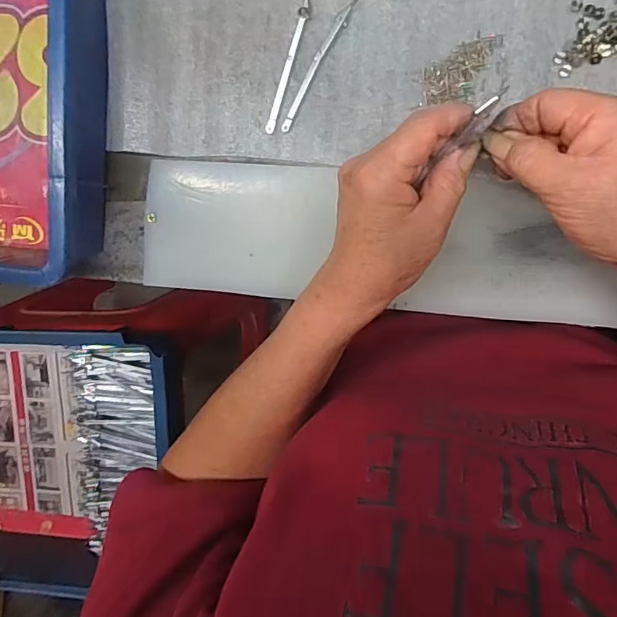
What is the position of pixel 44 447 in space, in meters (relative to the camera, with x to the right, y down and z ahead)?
(-0.313, 0.161, 0.602)

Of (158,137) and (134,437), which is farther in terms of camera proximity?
(134,437)

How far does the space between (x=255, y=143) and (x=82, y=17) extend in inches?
5.25

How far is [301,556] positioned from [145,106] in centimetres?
29.8

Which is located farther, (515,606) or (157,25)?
(157,25)

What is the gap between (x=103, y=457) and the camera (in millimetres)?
545

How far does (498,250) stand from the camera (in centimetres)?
33.6

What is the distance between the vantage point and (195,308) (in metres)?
0.623

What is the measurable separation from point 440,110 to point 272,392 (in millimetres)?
181

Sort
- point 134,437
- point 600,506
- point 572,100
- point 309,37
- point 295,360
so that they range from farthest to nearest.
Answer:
point 134,437 → point 309,37 → point 295,360 → point 572,100 → point 600,506

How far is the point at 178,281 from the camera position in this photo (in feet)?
1.198

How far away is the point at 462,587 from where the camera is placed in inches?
7.79

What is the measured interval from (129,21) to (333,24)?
0.463 ft

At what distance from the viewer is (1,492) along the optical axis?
2.025ft

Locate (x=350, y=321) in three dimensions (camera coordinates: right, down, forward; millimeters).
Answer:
(22, 6, 284)

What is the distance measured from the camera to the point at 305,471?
0.850 feet

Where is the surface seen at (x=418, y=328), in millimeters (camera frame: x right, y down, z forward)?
(83, 14, 398)

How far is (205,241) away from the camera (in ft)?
1.185

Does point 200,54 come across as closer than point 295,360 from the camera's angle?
No

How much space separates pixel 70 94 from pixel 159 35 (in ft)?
0.284

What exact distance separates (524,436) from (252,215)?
0.217 meters

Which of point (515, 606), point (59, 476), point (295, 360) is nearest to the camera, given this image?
point (515, 606)

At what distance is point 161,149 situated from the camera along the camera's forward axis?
0.355m
